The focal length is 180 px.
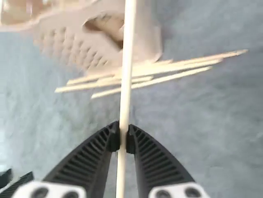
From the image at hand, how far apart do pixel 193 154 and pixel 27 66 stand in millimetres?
394

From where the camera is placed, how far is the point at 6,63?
45.4 centimetres

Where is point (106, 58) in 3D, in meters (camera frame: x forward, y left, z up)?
(0.276, 0.043, 0.061)

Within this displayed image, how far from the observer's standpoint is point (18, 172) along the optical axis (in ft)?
1.178

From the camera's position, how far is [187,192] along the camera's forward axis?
7.5cm

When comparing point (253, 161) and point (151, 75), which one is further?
point (151, 75)

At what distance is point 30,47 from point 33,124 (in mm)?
181

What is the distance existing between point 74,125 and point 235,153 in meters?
0.259

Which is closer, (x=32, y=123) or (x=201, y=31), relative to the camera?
(x=201, y=31)

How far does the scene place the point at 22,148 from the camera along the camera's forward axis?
370 millimetres

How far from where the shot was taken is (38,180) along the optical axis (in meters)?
0.338

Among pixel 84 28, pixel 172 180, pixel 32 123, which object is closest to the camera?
pixel 172 180

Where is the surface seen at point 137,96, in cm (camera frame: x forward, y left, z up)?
(30.2, -0.3, 0.5)

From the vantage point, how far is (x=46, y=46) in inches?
8.95

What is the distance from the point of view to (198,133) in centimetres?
25.8

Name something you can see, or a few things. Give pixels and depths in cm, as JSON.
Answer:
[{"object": "slender wooden chopstick", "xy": [126, 62], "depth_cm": 11.2}]

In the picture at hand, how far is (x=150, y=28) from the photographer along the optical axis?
26.5 cm

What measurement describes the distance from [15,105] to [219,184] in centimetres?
41.6
